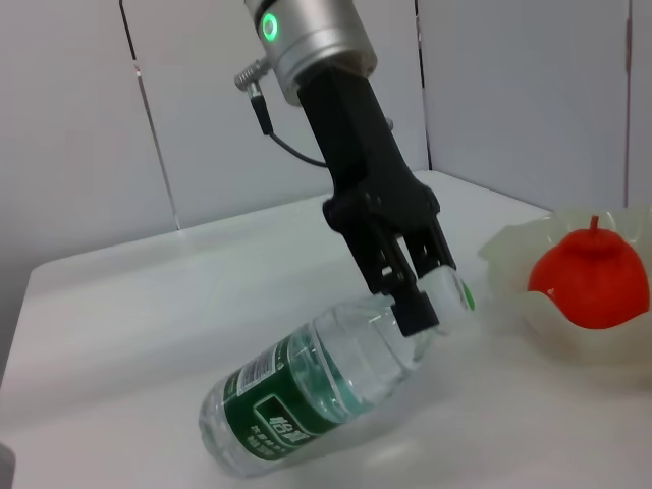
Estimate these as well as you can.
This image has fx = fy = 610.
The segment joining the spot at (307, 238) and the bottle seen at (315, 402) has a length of 45.9 centimetres.
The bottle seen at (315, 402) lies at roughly 33.6 centimetres from the camera.
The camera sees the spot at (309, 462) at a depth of 39.1 centimetres.
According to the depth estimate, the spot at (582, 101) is 64.9 centimetres from the camera.
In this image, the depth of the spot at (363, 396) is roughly 33.3 centimetres.
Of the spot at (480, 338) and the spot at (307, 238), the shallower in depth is the spot at (480, 338).
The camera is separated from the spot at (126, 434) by 45.0 centimetres.
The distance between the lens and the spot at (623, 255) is 46.5 centimetres.
